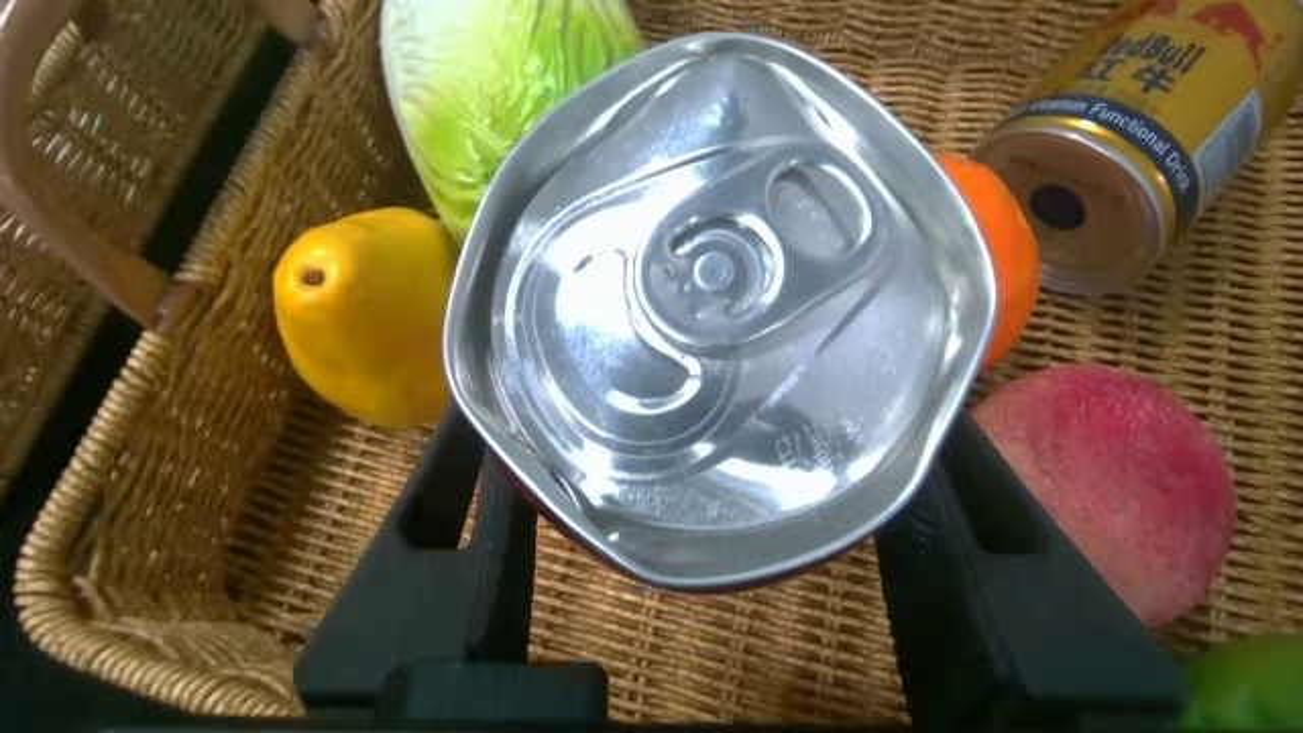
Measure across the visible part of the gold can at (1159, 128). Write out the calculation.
Actual size ≈ 5.9 cm
Endpoints: (1077, 46), (1220, 189)
Size in the image = √((1220 - 1077)² + (189 - 46)²) = 202 px
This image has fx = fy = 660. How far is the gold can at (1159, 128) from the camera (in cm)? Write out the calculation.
Depth = focal length × actual size / size in the image = 660 × 5.9 / 202 = 19.3 cm
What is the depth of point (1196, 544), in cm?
15.4
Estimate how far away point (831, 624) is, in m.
0.21
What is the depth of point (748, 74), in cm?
9.8
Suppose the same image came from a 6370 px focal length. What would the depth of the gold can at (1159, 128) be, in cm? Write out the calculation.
Depth = focal length × actual size / size in the image = 6370 × 5.9 / 202 = 186.1 cm
